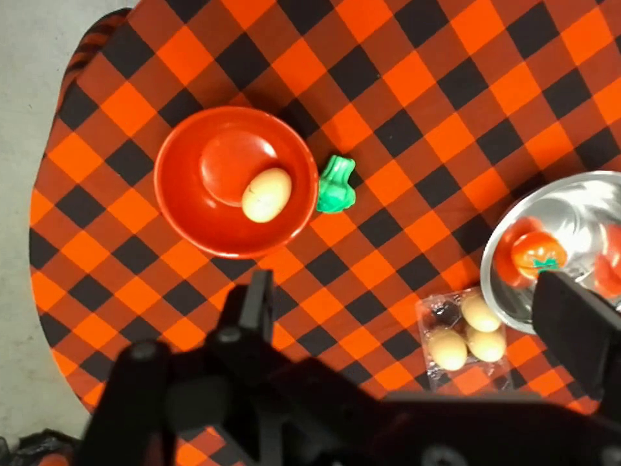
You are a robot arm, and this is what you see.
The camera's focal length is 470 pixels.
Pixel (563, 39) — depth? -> 47.5 centimetres
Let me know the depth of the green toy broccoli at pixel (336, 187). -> 48.7 centimetres
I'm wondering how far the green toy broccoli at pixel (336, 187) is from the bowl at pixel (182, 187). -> 16.6 centimetres
